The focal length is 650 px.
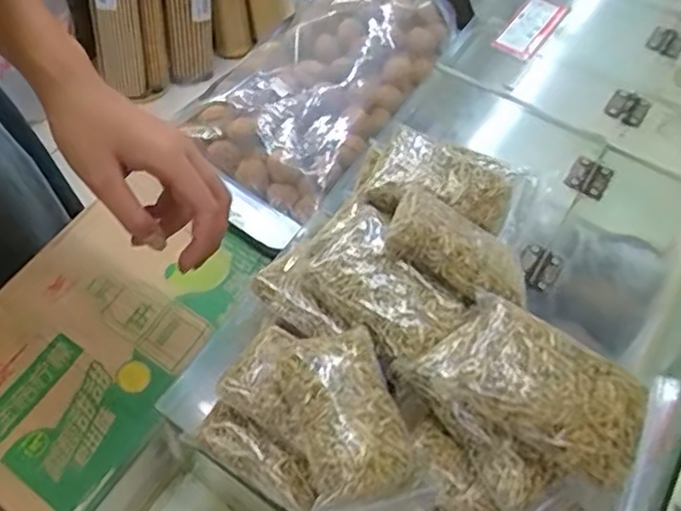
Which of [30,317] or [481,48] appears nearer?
[30,317]

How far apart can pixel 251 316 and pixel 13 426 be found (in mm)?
206

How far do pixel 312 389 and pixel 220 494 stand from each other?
20.5 centimetres

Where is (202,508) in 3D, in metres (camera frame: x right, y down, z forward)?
(-0.106, 0.192, 0.503)

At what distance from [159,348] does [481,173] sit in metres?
0.283

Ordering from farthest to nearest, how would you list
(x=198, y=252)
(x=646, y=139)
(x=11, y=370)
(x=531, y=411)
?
(x=646, y=139) → (x=11, y=370) → (x=198, y=252) → (x=531, y=411)

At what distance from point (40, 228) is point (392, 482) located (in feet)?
1.612

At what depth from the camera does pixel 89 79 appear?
1.207 feet

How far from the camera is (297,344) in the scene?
37.5cm

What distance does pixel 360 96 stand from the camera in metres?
0.622

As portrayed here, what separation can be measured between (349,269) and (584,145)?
0.283m

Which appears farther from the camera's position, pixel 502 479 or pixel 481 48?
pixel 481 48

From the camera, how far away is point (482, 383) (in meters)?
0.352

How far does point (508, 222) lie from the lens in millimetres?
471

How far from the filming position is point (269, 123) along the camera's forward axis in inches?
23.86

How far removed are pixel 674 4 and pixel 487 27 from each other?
188 millimetres

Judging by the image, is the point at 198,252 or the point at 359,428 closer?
the point at 359,428

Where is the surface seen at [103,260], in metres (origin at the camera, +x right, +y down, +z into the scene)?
(-0.213, 0.005, 0.564)

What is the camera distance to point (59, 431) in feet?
1.589

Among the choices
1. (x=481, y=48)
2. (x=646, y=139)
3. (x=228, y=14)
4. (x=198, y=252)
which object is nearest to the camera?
(x=198, y=252)

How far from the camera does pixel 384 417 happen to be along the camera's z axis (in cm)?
35.9

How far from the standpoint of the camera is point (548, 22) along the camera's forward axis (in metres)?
0.659

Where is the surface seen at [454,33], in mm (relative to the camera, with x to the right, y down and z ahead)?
(118, -235, 704)
